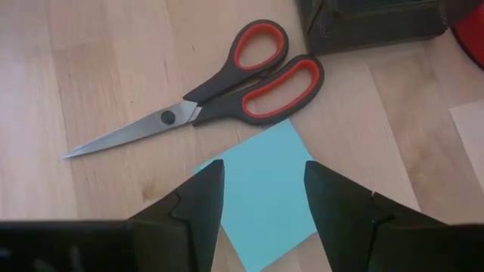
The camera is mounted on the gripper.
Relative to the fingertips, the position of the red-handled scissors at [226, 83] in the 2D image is higher.
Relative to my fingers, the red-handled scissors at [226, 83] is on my left.
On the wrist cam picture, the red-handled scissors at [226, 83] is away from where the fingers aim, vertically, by 3 centimetres up.
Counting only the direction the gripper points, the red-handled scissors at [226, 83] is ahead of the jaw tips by 8 centimetres.
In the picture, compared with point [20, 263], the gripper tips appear higher.
